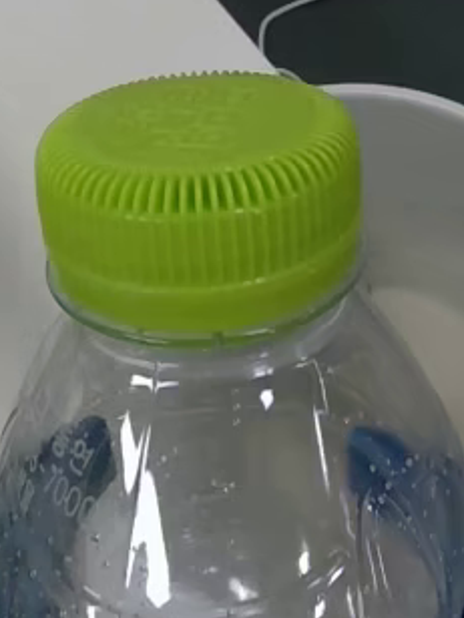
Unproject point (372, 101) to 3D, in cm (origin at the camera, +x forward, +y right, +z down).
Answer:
(31.0, 5.6, -8.4)

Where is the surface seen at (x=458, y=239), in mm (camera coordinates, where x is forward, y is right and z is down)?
(400, 115, -36)

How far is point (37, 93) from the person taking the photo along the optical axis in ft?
2.09

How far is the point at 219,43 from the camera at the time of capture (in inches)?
23.65

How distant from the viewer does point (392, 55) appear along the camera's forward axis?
1.35 m

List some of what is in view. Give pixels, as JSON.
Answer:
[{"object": "bottle", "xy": [234, 538]}]

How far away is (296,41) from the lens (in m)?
1.42

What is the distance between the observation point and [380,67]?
135.5 centimetres

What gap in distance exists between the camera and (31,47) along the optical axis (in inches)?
25.54

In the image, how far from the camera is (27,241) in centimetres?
60.4

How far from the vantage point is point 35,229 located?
605mm
